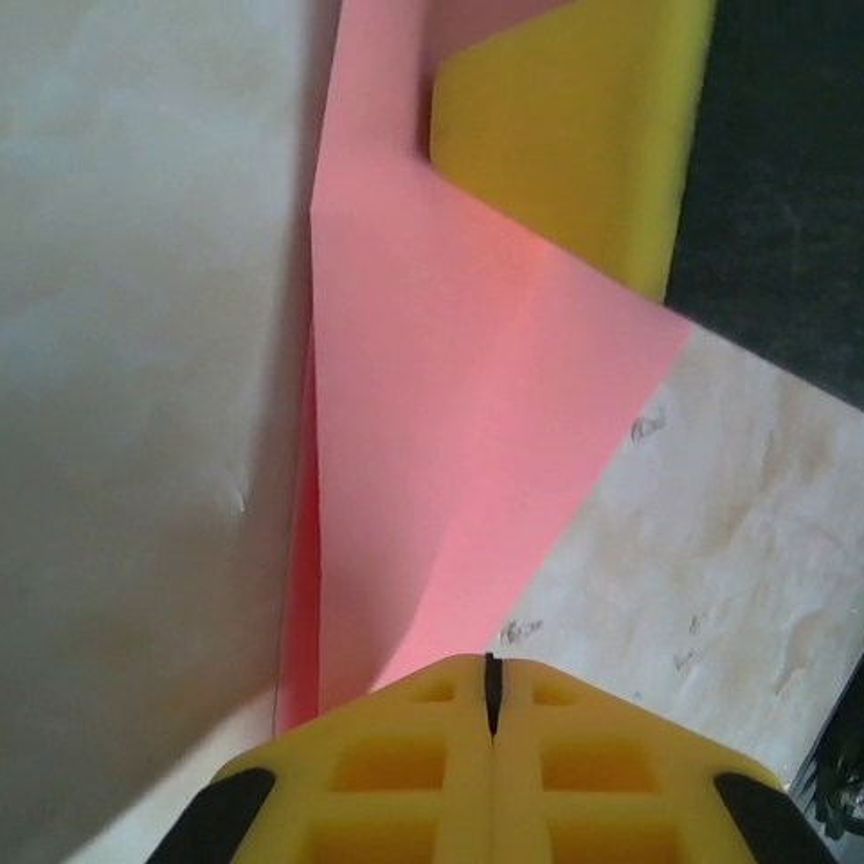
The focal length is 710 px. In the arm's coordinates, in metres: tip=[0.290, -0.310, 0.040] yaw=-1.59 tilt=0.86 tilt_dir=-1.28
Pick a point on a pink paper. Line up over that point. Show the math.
Pink paper: at (486, 368)
Going straight down, the gripper lands at: (375, 634)
Offset right in the image ≈ 0.024 m
Offset up in the image ≈ 0.039 m
Image right, in the arm's axes = (cos(yaw), sin(yaw)) = (cos(-1.59), sin(-1.59)) = (-0.019, -1.000)
Image up, in the arm's axes = (-sin(yaw), cos(yaw)) = (1.000, -0.019)
Move = offset right · image right + offset up · image up = 0.024 · (-0.019, -1.000) + 0.039 · (1.000, -0.019) = (0.039, -0.025) m
Goal = tip + move = (0.290, -0.310) + (0.039, -0.025) = (0.329, -0.335) m
Length of the move = √(0.039² + (-0.025)²) = 0.046 m
Already lined up (within 0.02 m)? 0.046 ≥ 0.02, so no
